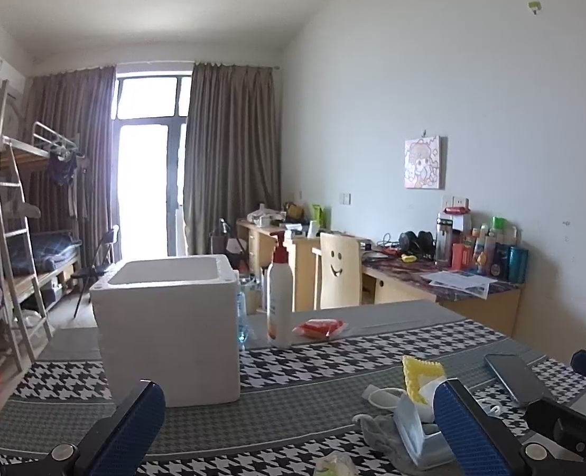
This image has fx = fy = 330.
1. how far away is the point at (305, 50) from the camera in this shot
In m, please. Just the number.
3.17
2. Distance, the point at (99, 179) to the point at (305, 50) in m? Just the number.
2.66
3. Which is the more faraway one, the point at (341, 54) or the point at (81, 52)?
point at (81, 52)
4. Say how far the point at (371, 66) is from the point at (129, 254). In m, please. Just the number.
3.25
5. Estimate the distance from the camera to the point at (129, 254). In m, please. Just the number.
3.57
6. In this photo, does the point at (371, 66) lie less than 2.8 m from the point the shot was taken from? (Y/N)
Y
